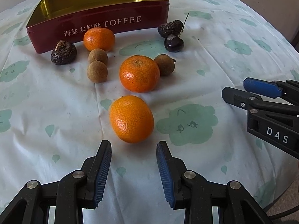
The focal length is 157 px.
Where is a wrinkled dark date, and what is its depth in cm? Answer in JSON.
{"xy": [63, 53], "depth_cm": 18.1}
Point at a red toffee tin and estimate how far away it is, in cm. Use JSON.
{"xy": [102, 21], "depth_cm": 20.8}
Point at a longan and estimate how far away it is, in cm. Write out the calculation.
Pixel: (164, 64)
Edge pixels: (162, 54), (170, 74)
Size in the image = sqrt((170 - 162)^2 + (74 - 54)^2) = 22 px
Actual size: about 2.4 cm
Distance from the camera = focal length * actual size / size in the image = 157 * 2.4 / 22 = 17.1 cm
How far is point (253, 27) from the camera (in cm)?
29.9
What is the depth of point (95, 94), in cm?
16.6
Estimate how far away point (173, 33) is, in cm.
20.3
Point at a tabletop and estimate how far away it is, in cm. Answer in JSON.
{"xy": [30, 135], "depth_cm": 13.8}
